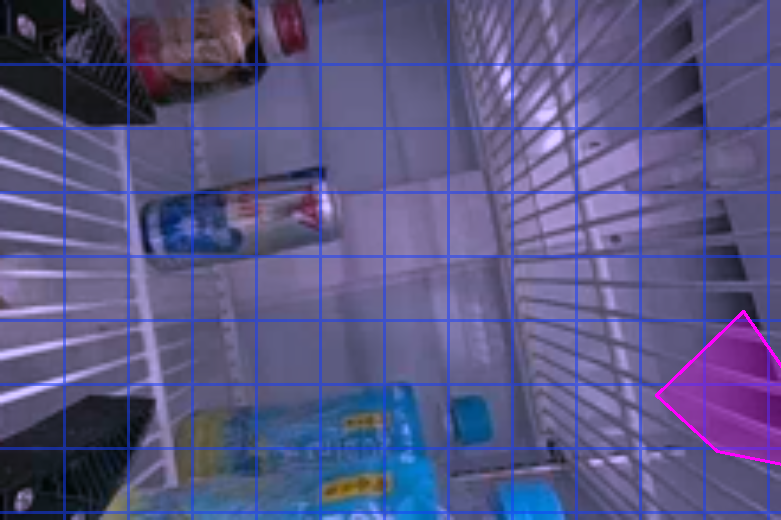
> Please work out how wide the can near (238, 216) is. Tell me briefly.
Something like 4.9 cm.
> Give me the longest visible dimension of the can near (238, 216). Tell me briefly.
Estimated 13.2 cm.
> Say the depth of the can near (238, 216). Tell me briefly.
30.3 cm from the camera.
